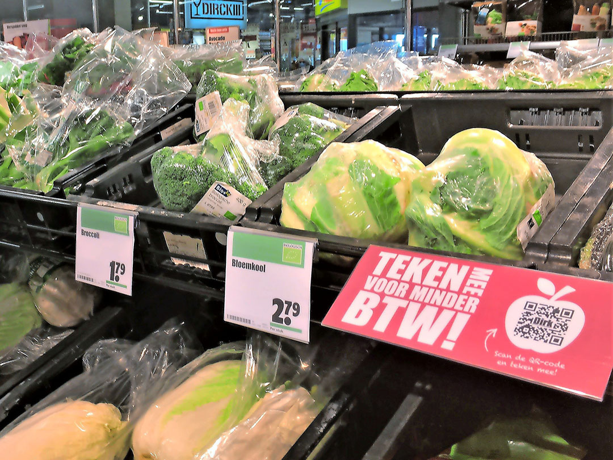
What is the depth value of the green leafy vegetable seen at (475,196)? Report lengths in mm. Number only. 988
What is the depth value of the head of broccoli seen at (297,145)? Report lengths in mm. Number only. 1378
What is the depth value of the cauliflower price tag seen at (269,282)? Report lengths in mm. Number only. 1020
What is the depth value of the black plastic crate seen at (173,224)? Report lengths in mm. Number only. 1176
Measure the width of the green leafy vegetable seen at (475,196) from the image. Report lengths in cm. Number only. 18.3
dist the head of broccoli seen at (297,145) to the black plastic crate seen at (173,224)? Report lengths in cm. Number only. 30.0
